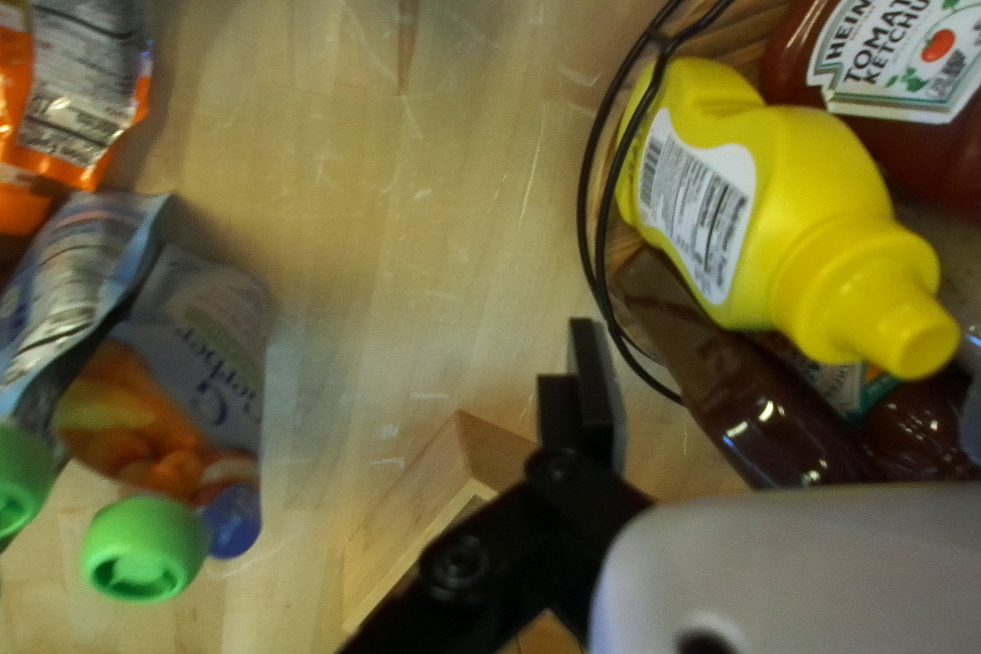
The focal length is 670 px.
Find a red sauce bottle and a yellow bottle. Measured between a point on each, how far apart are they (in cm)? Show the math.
Red sauce bottle: at (952, 77), depth ~ 17.9 cm
Yellow bottle: at (752, 190), depth ~ 19.2 cm
Offset across the image ~ 5.6 cm
Depth offset = 19.2 - 17.9 = 1.3 cm
Distance = sqrt(offset across the image**2 + depth offset**2) = sqrt(5.6**2 + 1.3**2) = 5.7 cm
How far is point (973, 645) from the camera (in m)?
0.066
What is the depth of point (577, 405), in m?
0.142
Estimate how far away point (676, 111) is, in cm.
23.3
